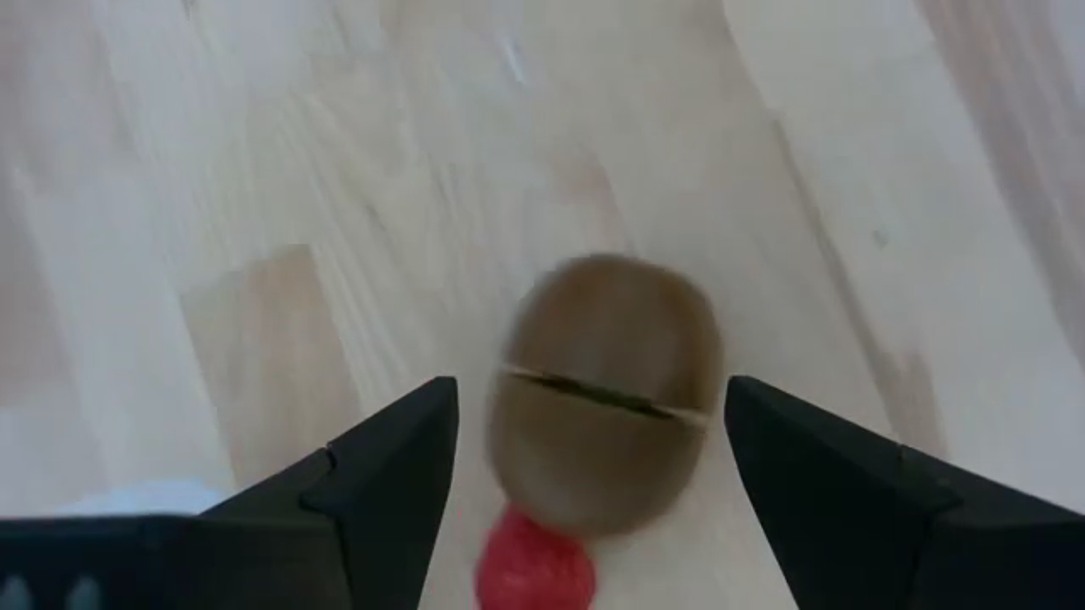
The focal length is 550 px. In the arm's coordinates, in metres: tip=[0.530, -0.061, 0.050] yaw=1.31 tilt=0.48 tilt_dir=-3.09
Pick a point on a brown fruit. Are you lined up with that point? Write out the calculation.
Brown fruit: pixel (616, 331)
Spot straight below the gripper: (597, 405)
Offset right in the picture ~ 0.003 m
Offset up in the picture ~ 0.014 m
Picture right, in the arm's axes = (cos(yaw), sin(yaw)) = (cos(1.31), sin(1.31)) = (0.258, 0.966)
Picture up, in the arm's axes = (-sin(yaw), cos(yaw)) = (-0.966, 0.258)
Move = offset right * picture right + offset up * picture up = 0.003 * (0.258, 0.966) + 0.014 * (-0.966, 0.258) = (-0.013, 0.007) m
Goal = tip + move = (0.530, -0.061) + (-0.013, 0.007) = (0.517, -0.054) m
Distance to move = sqrt((-0.013)**2 + 0.007**2) = 0.015 m
Lined up (within 0.02 m)? 0.015 < 0.02, so yes
